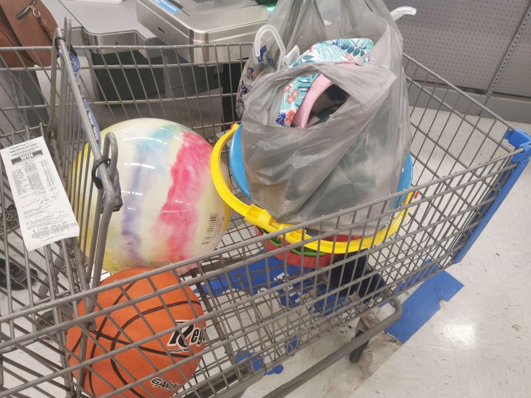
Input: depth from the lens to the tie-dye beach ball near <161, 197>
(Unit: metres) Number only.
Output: 0.724
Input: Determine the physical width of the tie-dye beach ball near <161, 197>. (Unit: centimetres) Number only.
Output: 23.5
